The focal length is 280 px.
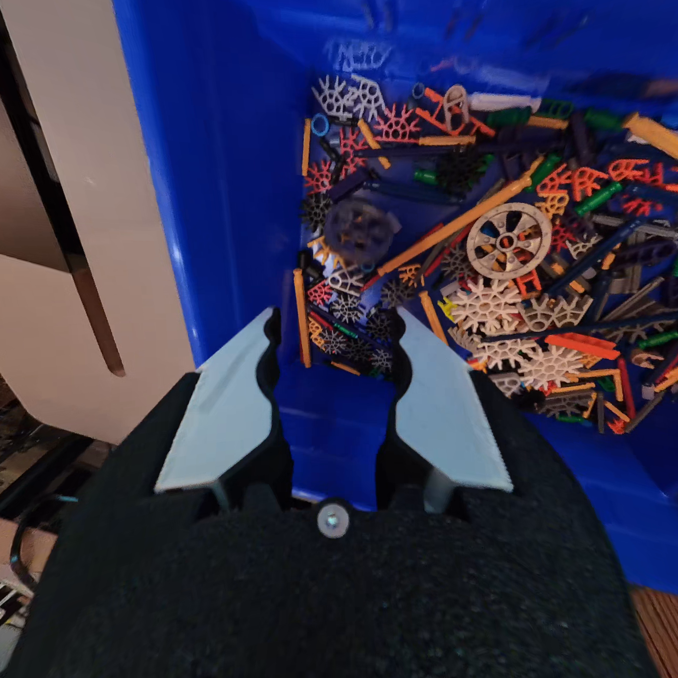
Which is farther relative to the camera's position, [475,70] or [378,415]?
[378,415]

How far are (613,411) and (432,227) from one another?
0.648 feet

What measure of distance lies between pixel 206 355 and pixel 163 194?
0.061m

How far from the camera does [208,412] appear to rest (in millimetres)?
78

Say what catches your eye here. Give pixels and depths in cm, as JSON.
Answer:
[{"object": "round silver screw", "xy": [332, 520], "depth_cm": 5.2}]

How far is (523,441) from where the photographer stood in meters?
0.070

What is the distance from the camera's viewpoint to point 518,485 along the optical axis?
6.1cm

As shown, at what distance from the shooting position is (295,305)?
8.10 inches

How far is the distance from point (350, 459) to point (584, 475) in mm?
157

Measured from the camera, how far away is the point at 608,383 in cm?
19.5

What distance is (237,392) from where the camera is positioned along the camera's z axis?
0.084 metres

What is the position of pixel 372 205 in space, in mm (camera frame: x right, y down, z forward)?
(19, -76, 161)

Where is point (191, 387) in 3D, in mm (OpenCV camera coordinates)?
(-44, 14, 85)

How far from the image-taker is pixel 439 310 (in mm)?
193

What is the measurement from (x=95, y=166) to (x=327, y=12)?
180 mm

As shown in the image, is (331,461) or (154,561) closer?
(154,561)

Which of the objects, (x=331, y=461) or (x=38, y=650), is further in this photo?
(x=331, y=461)

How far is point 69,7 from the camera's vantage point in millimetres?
140
